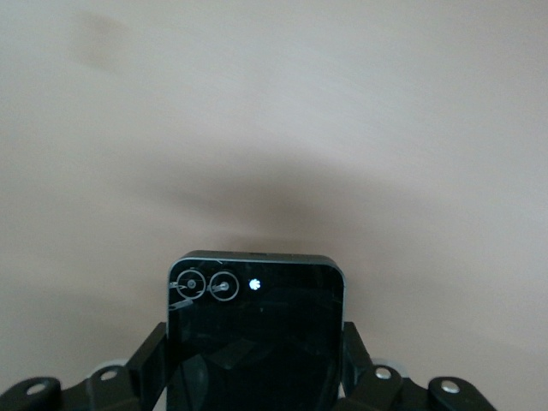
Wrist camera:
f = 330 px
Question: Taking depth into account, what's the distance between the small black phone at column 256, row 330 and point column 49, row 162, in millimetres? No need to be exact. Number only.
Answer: 178

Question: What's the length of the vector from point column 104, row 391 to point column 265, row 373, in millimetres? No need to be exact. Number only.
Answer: 58

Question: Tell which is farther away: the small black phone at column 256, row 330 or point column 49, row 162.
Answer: point column 49, row 162

